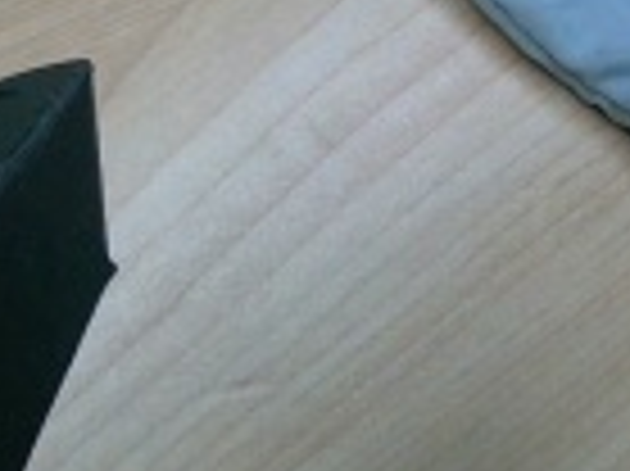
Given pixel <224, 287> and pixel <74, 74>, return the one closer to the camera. pixel <74, 74>
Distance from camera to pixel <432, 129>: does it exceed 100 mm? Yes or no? yes
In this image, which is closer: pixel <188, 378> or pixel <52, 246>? pixel <52, 246>
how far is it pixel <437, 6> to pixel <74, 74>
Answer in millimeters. 103
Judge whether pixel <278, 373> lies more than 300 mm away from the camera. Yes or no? no
